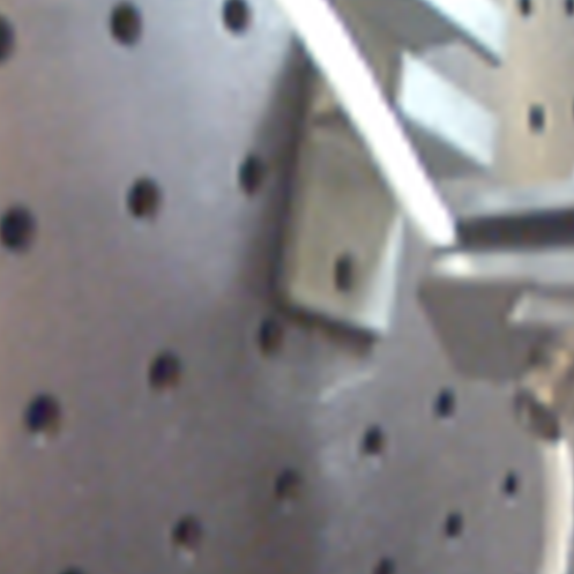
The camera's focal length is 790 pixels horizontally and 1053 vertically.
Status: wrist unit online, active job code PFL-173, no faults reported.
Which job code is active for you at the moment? The active job code is PFL-173.
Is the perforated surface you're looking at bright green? No, it's grey.
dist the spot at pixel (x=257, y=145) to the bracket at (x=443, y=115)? 3.6 cm.
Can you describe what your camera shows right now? I see a grey surface dotted with rows of dark round holes, and a beige, block-like part with a hole sitting near the middle. A bright white strip runs diagonally down from the top, and several pale, angular parts are on the right. The picture is rather blurry.
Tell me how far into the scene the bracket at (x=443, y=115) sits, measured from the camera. 14.7 cm.
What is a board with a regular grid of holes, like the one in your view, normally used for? It's normally used for mounting parts or equipment in place using the holes.
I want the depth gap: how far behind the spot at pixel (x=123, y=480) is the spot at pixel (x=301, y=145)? 2.2 cm.
